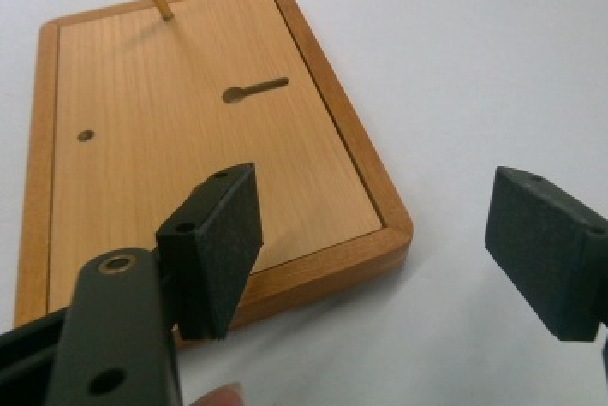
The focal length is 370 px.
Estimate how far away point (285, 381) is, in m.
0.115
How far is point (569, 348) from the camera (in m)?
0.119
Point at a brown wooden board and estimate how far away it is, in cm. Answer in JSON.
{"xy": [136, 71], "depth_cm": 18.6}
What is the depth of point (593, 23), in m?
0.202
